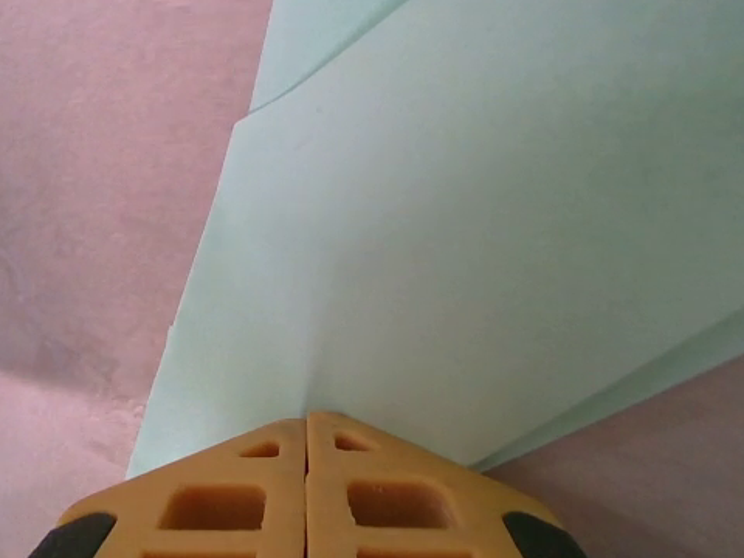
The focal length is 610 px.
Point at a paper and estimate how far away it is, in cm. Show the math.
Pixel: (538, 180)
Edges: (381, 23), (598, 391)
Apparent span = √((598 − 381)² + (391 − 23)²) = 427 px
Real span ≈ 4.6 cm
Distance from the camera = focal length × real span ÷ apparent span = 610 × 4.6 ÷ 427 = 6.6 cm
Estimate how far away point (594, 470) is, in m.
0.068
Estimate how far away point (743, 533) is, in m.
0.061
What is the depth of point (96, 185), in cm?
10.9
